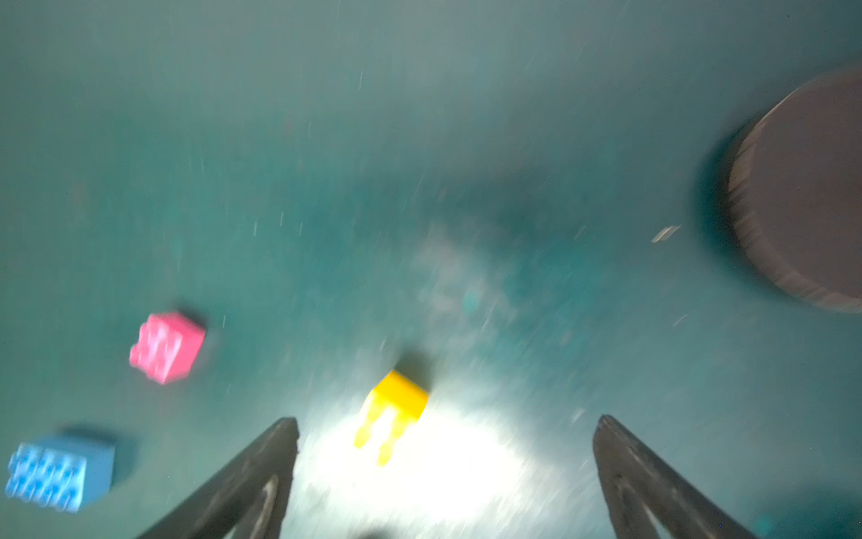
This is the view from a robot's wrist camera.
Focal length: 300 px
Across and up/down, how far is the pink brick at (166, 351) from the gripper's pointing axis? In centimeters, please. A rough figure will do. Move the gripper 20 cm to the left and 6 cm down.
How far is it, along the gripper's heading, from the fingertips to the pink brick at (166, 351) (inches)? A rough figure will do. I'd say 4 in.
